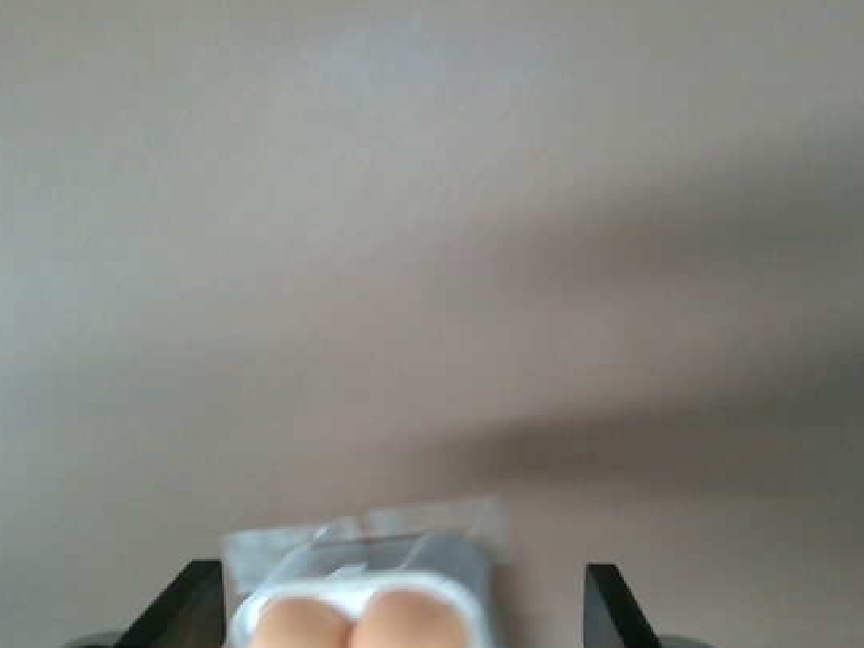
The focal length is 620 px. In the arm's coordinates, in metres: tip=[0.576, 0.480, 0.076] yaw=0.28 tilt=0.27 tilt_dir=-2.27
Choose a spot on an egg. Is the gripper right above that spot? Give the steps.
Egg: at (299, 637)
Going straight down, the gripper lands at: (466, 453)
Gap right in the image ≈ -0.050 m
Gap up in the image ≈ -0.052 m
Image right, in the arm's axes = (cos(yaw), sin(yaw)) = (cos(0.28), sin(0.28)) = (0.961, 0.276)
Image up, in the arm's axes = (-sin(yaw), cos(yaw)) = (-0.276, 0.961)
Move = gap right × image right + gap up × image up = -0.050 × (0.961, 0.276) + (-0.052) × (-0.276, 0.961) = (-0.034, -0.064) m
New position = tip + move = (0.576, 0.480) + (-0.034, -0.064) = (0.542, 0.416) m
Distance to move = √((-0.034)² + (-0.064)²) = 0.072 m
Lined up (within 0.02 m)? 0.072 ≥ 0.02, so no
